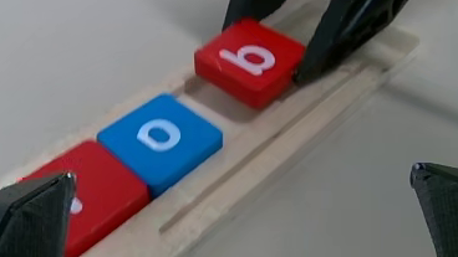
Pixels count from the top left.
Q1. Grasp planning: width of the red letter block @ (249, 61)? Answer in inches. Return JSON.
A1. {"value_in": 1.3}

